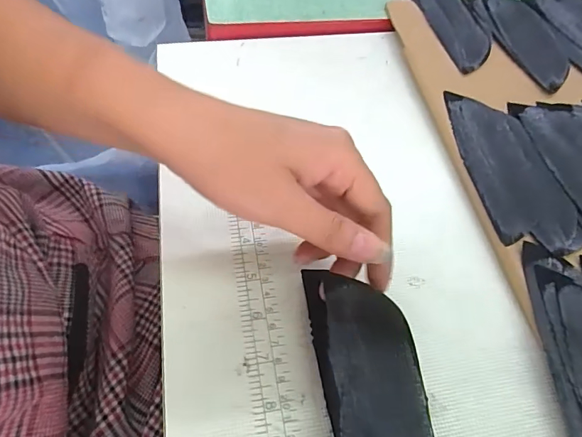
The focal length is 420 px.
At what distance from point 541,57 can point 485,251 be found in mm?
207

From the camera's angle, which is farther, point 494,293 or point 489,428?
point 494,293

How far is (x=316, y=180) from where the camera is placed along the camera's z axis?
20.2 cm

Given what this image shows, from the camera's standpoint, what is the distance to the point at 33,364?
228mm

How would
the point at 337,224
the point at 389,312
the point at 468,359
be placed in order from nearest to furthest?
the point at 337,224 < the point at 389,312 < the point at 468,359

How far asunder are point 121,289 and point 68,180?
120 mm

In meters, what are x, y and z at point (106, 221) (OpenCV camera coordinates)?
(-0.155, 0.002, 0.349)

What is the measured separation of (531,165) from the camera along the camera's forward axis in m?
0.311

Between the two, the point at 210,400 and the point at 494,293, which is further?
the point at 494,293

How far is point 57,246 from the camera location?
30.5 centimetres

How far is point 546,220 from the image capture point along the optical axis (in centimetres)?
28.5

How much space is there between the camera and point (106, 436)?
0.870 ft

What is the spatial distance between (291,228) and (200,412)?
0.367ft

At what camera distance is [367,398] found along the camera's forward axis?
20.8cm

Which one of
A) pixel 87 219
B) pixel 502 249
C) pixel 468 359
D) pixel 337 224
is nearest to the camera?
pixel 337 224

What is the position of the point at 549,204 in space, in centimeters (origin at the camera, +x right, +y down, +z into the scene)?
(17.5, -1.0, 29.1)

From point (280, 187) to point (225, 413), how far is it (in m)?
0.126

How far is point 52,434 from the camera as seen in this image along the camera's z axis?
0.758 ft

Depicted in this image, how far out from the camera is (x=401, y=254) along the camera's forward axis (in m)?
0.285

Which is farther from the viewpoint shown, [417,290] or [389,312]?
[417,290]

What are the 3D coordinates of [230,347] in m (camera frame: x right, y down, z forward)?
(-0.035, 0.073, 0.239)

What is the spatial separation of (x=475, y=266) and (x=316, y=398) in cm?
13.4

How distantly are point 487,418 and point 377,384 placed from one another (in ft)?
0.237
